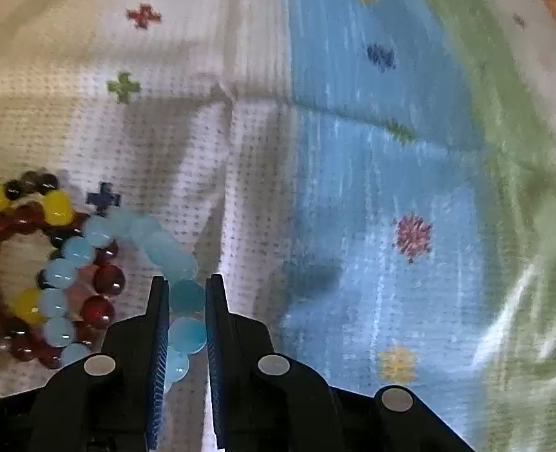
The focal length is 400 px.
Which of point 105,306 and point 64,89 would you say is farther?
point 64,89

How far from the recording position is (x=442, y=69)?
0.759 ft

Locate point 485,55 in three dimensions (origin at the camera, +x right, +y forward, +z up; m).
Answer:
(0.166, 0.254, 0.123)

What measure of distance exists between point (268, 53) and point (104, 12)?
0.099 meters

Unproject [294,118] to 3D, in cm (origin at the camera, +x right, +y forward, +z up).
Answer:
(0.9, 18.3, 5.0)

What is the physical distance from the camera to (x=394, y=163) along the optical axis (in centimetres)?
19.2

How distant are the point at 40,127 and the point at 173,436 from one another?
15.1 centimetres

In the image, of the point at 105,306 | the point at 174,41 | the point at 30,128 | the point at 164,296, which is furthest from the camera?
the point at 174,41

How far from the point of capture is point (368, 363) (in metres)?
0.160

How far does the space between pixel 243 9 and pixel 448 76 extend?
13.8 cm

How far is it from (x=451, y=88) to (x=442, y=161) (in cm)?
6.2

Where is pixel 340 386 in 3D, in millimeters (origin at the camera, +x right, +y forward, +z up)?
(28, 154, -66)

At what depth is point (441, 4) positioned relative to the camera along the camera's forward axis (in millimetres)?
265

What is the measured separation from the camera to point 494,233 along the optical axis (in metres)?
0.194

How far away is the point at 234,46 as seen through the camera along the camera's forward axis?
19.6cm

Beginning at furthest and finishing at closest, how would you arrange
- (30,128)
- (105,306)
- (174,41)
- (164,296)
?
1. (174,41)
2. (30,128)
3. (105,306)
4. (164,296)

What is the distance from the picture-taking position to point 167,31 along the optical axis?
19.2cm

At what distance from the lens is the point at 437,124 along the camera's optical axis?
211mm

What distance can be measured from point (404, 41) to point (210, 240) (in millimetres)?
183

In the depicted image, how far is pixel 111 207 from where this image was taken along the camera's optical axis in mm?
156

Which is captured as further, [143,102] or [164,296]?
[143,102]
